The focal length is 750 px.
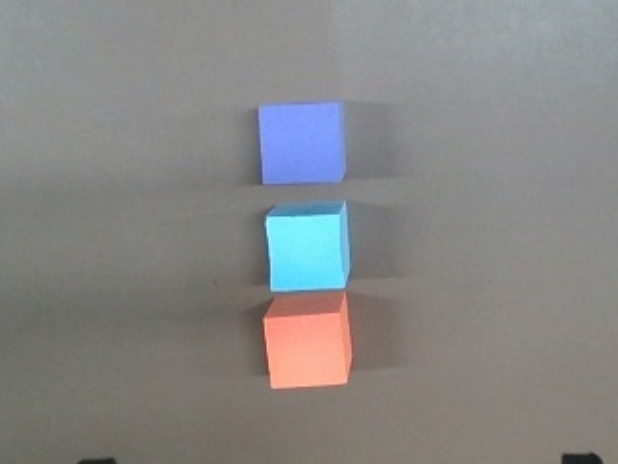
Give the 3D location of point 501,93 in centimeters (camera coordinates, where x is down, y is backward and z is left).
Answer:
(-11.4, -59.9, -15.9)

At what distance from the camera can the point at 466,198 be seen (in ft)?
2.04

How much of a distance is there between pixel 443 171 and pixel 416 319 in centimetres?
13.3

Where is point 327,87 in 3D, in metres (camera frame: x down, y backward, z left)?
(-0.119, -0.616, -0.016)

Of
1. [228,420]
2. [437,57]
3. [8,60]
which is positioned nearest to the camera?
[437,57]

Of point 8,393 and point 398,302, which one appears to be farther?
point 8,393

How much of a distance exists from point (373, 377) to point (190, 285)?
0.594ft

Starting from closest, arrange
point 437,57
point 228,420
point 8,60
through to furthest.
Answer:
point 437,57 → point 8,60 → point 228,420

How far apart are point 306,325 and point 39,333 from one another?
0.842ft

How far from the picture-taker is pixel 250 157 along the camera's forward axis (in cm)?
63.8

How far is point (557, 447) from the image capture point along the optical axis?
26.12 inches

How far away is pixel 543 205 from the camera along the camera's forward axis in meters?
0.62

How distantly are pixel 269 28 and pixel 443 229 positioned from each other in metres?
0.22

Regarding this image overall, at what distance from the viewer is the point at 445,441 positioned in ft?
2.22

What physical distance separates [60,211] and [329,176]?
0.25 meters

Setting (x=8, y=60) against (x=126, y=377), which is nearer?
(x=8, y=60)

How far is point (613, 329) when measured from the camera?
63.2 centimetres

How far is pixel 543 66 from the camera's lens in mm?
590

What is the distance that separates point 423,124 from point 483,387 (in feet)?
0.79

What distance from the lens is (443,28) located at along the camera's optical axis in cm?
59.3

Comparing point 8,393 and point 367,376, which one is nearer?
point 367,376

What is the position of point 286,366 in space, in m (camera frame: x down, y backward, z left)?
(0.107, -0.609, 0.016)

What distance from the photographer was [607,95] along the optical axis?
588 mm
